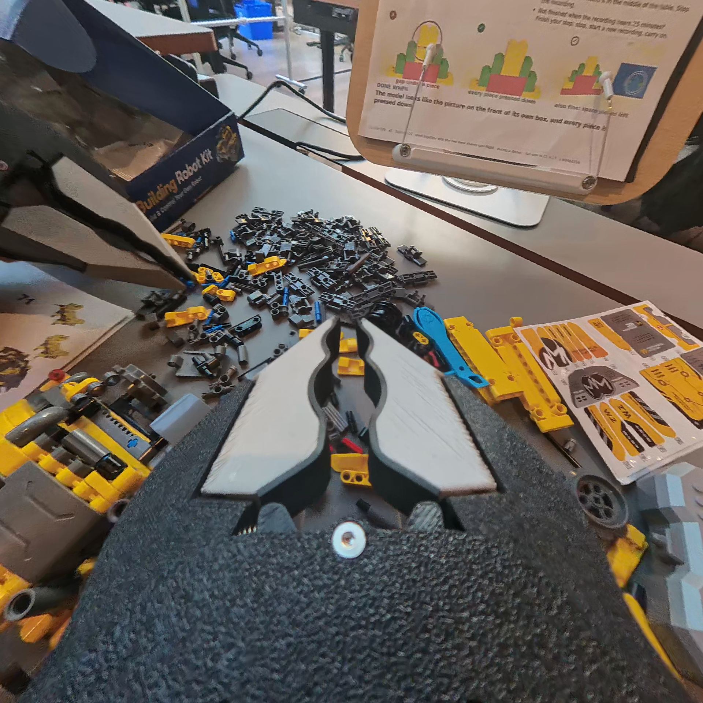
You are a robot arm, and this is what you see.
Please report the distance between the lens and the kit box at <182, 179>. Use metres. That's 0.345 metres.
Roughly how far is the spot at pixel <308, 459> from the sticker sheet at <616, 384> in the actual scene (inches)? Roughly 11.3 inches.
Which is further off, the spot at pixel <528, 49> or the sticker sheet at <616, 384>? The spot at pixel <528, 49> is more distant.
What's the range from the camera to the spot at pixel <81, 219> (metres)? 0.212 metres.
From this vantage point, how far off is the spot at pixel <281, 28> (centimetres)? Maybe 423.3 centimetres.
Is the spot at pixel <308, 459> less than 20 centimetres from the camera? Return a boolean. True
